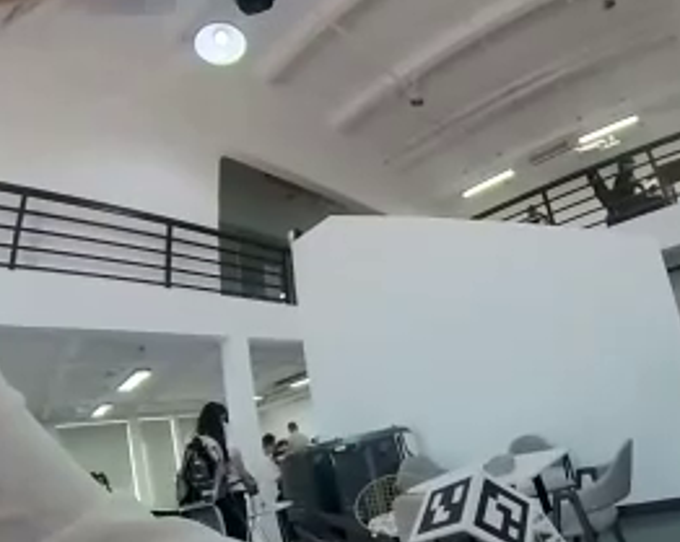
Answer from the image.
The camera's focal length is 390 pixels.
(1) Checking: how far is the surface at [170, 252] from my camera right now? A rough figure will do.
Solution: Around 443 centimeters.
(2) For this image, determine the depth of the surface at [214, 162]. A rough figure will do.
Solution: Around 534 centimeters.
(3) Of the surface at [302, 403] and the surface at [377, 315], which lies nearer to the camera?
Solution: The surface at [377, 315], by the look of it.
